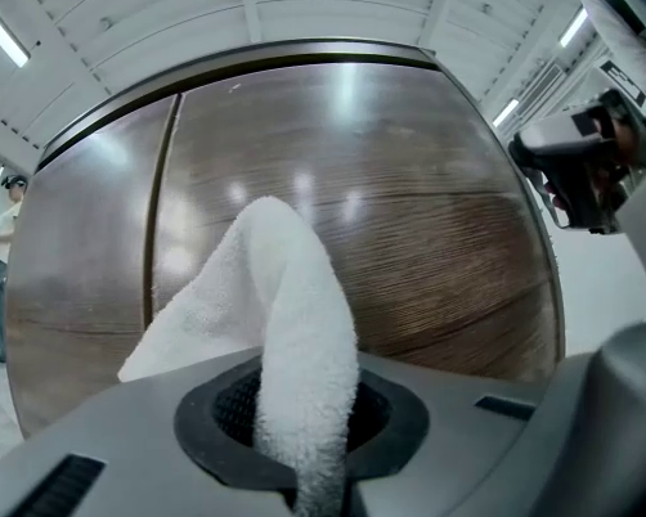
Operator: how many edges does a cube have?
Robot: 12 edges
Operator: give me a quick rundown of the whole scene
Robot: Wide-angle view with a fluffy white cloth in front of a brown wood-grain surface split by a dark seam. Grey gripper parts with a black-rimmed opening fill the bottom, and a black and grey device is at the right. There's a white ceiling with strip lights above, and someone is partly visible at the left edge.
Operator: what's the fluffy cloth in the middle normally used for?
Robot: Drying or wiping things
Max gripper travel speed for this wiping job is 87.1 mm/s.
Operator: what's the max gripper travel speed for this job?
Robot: The max gripper travel speed is 87.1 mm/s.
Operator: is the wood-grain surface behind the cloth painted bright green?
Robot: No, the wood-grain surface is brown.
Operator: Give me the range from the camera to the point at pixel 399,220.
Robot: 6 inches
Operator: Can you tell how far pixel 421,176 is from the camera?
Robot: 7 inches
